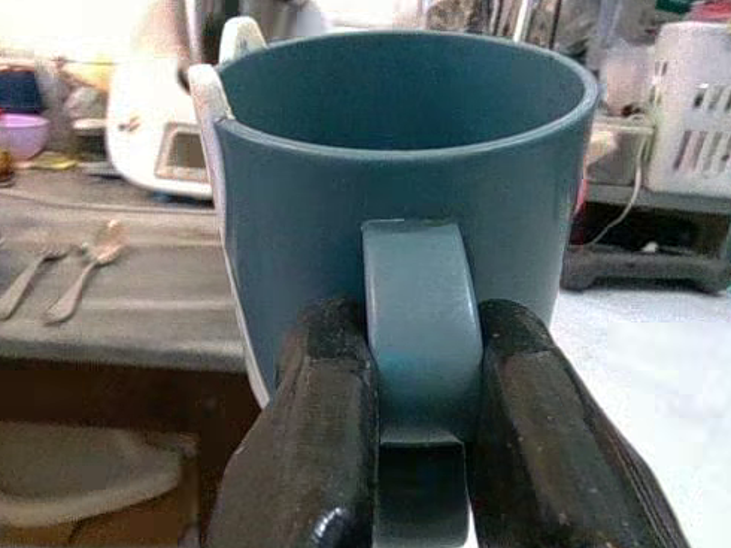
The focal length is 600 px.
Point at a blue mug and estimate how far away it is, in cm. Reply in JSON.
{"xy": [396, 170], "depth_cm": 8.8}
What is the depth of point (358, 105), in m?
0.160
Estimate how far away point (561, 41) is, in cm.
89.1
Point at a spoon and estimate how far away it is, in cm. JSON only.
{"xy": [108, 245], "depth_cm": 61.0}
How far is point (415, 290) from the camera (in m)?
0.082
